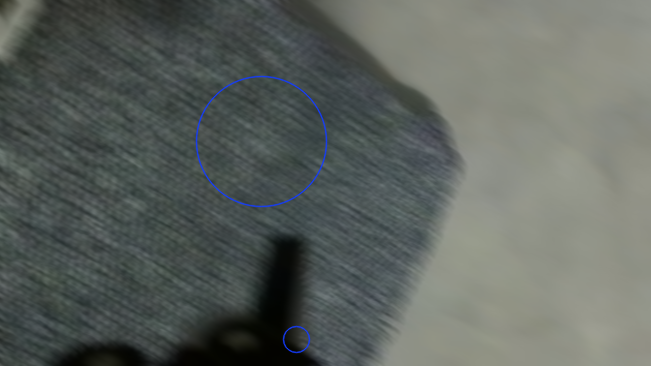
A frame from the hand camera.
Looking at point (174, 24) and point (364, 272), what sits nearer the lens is point (174, 24).
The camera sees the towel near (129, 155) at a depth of 30 cm.
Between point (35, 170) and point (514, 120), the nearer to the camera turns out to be point (35, 170).
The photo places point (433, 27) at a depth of 36 cm.
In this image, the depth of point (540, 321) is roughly 41 cm.
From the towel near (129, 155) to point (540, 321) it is 24 cm.
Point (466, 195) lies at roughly 38 cm from the camera.
